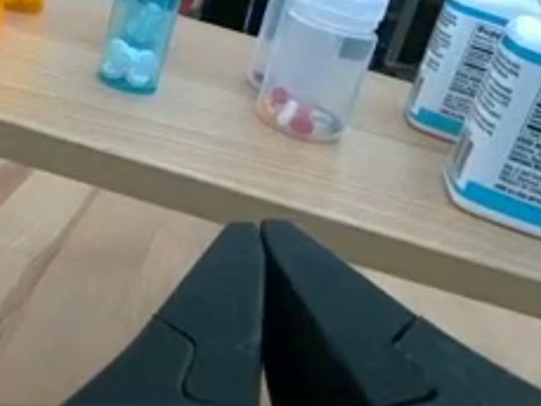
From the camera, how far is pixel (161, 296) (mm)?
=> about 424 mm
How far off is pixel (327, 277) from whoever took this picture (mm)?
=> about 87 mm
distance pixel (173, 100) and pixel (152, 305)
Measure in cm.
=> about 17.5 cm
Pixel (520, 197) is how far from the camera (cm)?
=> about 25.4 cm
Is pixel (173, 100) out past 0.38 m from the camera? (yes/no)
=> no
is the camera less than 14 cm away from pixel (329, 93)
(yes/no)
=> no
